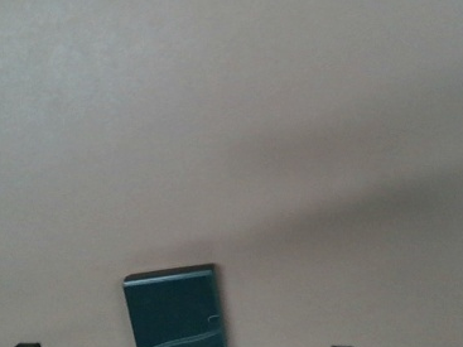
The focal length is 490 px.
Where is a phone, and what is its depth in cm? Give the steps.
Position in the image: (175, 318)
Edge pixels: (132, 326), (223, 313)
Span in the image = √((223 − 132)² + (326 − 313)²) = 92 px
Actual span ≈ 7.4 cm
Distance from the camera = focal length × actual span / span in the image = 490 × 7.4 / 92 = 39.4 cm
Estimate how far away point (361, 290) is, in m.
0.40
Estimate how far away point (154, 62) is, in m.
0.36
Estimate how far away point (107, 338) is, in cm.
41.2
